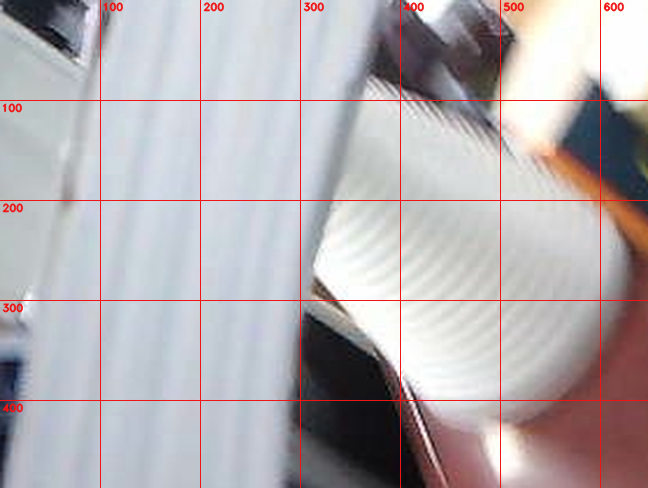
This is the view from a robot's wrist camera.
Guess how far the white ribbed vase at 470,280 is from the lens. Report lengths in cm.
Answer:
60.3
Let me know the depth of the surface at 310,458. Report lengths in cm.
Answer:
67.4
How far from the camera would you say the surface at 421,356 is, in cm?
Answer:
63.5
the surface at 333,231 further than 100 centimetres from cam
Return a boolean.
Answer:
false
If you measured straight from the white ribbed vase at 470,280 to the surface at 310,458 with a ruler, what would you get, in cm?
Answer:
16.1
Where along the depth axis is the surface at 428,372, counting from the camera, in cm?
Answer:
64.3
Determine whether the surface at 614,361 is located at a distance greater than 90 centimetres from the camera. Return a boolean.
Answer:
false
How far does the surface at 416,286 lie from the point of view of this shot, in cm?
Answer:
60.3
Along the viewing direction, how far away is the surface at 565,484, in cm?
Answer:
60.1
